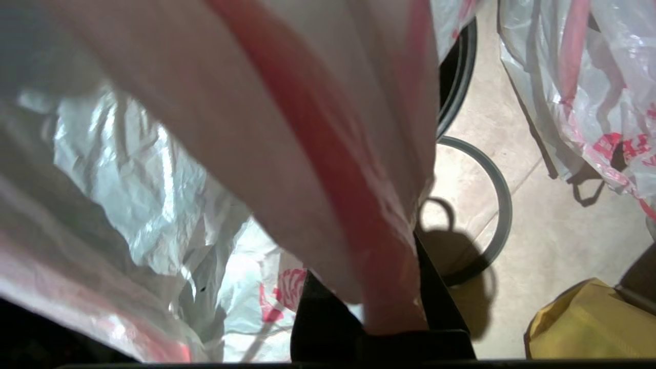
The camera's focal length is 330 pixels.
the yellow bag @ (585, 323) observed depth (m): 0.458
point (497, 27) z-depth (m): 0.514
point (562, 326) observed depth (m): 0.482
